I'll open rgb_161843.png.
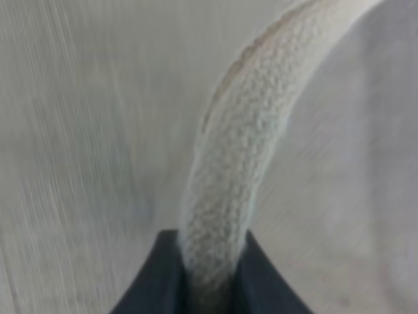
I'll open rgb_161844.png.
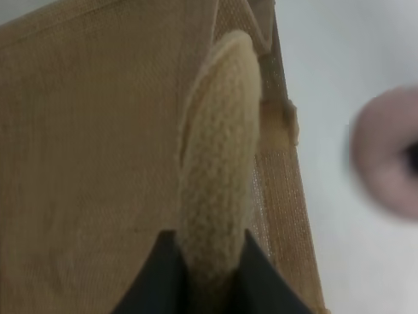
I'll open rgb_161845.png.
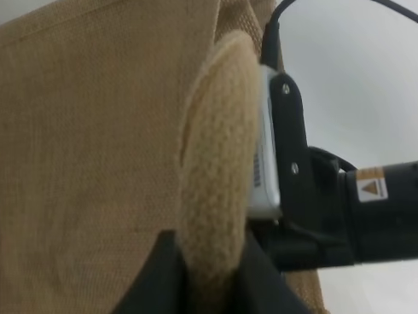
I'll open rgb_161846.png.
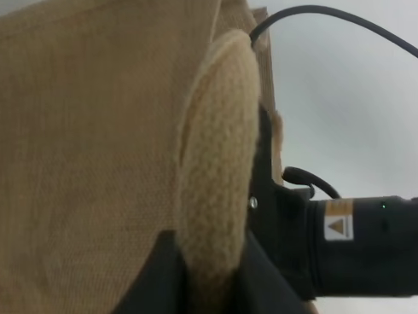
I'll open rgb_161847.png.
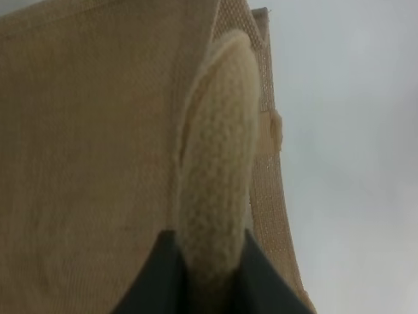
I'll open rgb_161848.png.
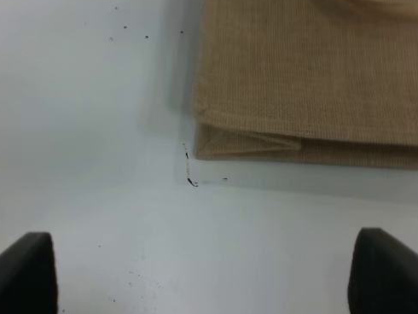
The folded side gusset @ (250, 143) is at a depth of 0.350 meters.
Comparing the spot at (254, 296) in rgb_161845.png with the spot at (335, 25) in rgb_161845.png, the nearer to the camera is the spot at (254, 296) in rgb_161845.png.
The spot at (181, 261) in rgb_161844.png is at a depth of 0.103 meters.
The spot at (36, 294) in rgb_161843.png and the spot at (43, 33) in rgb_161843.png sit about 0.093 meters from each other.
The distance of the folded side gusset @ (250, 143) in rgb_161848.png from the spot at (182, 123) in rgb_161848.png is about 0.062 meters.
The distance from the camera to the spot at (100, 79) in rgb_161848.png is 0.401 meters.
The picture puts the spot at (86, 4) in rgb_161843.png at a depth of 0.175 meters.
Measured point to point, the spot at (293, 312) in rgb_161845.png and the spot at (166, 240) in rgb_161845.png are 0.035 meters apart.
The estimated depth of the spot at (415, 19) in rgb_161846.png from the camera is 0.483 meters.
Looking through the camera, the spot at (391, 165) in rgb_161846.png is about 0.451 meters away.
